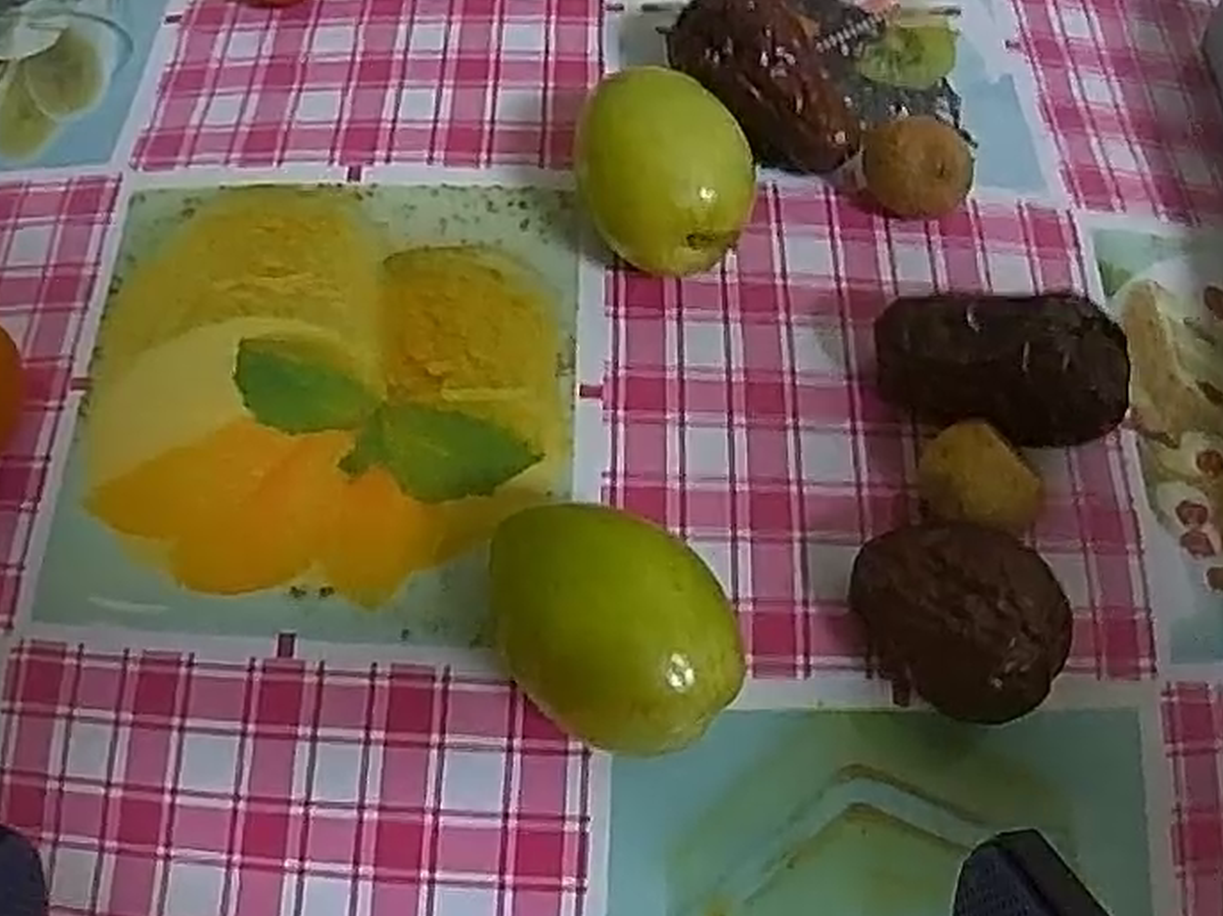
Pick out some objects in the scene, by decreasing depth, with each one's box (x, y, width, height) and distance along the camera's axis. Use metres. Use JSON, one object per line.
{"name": "small brown fruit", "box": [861, 114, 114, 105], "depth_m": 0.228}
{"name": "green fruit", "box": [574, 66, 182, 210], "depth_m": 0.215}
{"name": "small brown fruit", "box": [918, 419, 125, 116], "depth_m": 0.200}
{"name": "small brown fruit", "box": [874, 292, 256, 155], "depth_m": 0.195}
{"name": "small brown fruit", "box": [849, 524, 224, 200], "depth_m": 0.182}
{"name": "green fruit", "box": [488, 503, 257, 251], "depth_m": 0.179}

